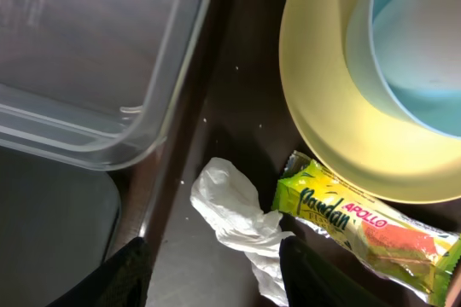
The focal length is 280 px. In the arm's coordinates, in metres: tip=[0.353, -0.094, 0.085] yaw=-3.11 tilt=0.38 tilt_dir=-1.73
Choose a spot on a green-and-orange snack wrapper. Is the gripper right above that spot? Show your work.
Green-and-orange snack wrapper: pixel (411, 251)
Spot straight below the gripper: (203, 203)
Gap right in the image ≈ 0.146 m
Gap up in the image ≈ -0.041 m
Image right, in the arm's axes = (cos(yaw), sin(yaw)) = (cos(-3.11), sin(-3.11)) = (-1.000, -0.032)
Image up, in the arm's axes = (-sin(yaw), cos(yaw)) = (0.032, -1.000)
Move = gap right × image right + gap up × image up = 0.146 × (-1.000, -0.032) + (-0.041) × (0.032, -1.000) = (-0.147, 0.036) m
Target = tip + move = (0.353, -0.094) + (-0.147, 0.036) = (0.206, -0.058) m
Length of the move = √((-0.147)² + 0.036²) = 0.151 m
Lined up (within 0.02 m)? 0.151 ≥ 0.02, so no
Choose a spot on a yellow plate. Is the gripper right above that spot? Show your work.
Yellow plate: pixel (414, 166)
Spot straight below the gripper: (203, 203)
Gap right in the image ≈ 0.144 m
Gap up in the image ≈ 0.019 m
Image right, in the arm's axes = (cos(yaw), sin(yaw)) = (cos(-3.11), sin(-3.11)) = (-1.000, -0.032)
Image up, in the arm's axes = (-sin(yaw), cos(yaw)) = (0.032, -1.000)
Move = gap right × image right + gap up × image up = 0.144 × (-1.000, -0.032) + 0.019 × (0.032, -1.000) = (-0.143, -0.024) m
Target = tip + move = (0.353, -0.094) + (-0.143, -0.024) = (0.210, -0.118) m
Length of the move = √((-0.143)² + (-0.024)²) = 0.145 m
Lined up (within 0.02 m)? 0.145 ≥ 0.02, so no
